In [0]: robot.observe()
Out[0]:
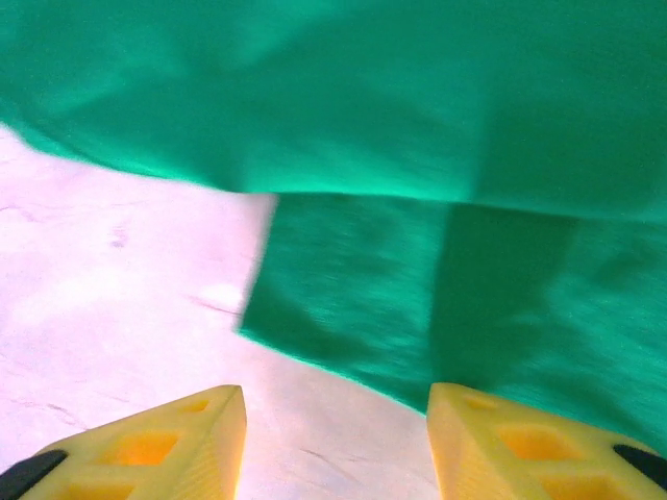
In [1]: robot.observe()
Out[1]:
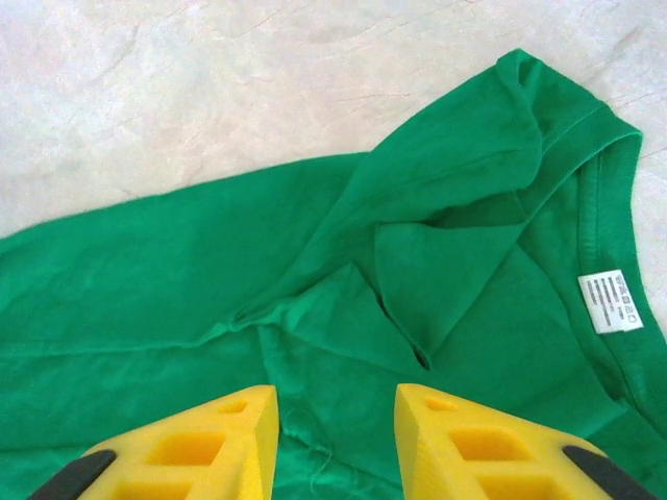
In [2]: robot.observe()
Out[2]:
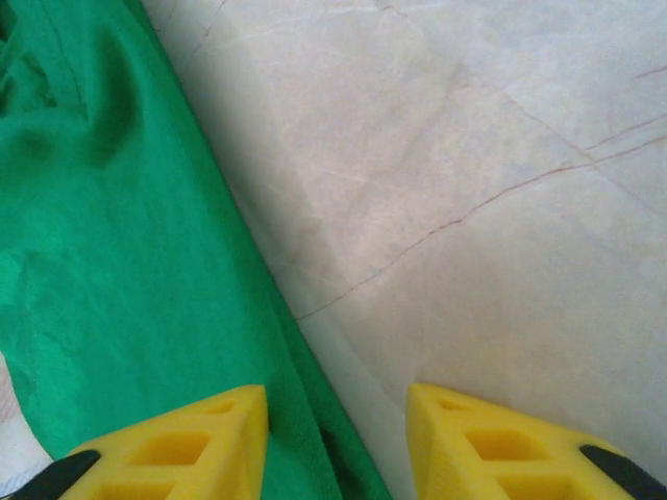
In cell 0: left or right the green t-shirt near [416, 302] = right
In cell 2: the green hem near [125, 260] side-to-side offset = 3 inches to the left
